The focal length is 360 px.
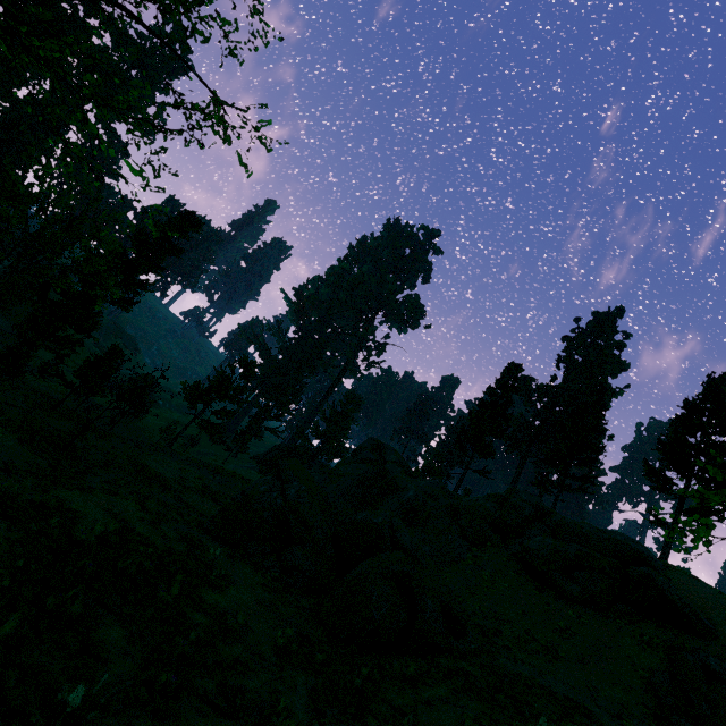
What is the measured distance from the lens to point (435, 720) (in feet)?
31.6

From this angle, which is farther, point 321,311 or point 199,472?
point 321,311

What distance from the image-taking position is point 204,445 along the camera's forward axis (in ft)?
188

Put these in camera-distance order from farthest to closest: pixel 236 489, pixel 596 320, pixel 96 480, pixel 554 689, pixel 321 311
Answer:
pixel 321 311, pixel 596 320, pixel 236 489, pixel 96 480, pixel 554 689

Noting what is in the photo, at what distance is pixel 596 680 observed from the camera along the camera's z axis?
47.4ft

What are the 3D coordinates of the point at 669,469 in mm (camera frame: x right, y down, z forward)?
(22295, 7706, 26375)

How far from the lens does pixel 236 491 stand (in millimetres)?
32062

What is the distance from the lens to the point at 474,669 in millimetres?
12719

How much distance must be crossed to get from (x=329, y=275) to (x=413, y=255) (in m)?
18.5

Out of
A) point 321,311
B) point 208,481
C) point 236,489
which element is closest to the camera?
point 208,481

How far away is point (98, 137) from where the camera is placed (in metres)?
8.78

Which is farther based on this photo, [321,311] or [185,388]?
[321,311]

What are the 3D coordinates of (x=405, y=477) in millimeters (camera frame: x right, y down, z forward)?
(3691, 9893, 31500)

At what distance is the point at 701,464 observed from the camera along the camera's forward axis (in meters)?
6.01

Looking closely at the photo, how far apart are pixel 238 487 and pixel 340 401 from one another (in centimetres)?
2783

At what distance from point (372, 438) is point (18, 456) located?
1102 inches

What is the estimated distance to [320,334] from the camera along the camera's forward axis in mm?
71125

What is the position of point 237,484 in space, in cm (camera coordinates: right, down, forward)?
(-1143, 1112, 3309)

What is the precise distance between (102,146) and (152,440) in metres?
44.1

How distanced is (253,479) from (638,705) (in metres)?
33.6

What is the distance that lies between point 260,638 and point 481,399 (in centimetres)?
3238

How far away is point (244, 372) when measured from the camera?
36.2 m

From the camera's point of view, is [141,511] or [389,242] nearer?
[141,511]
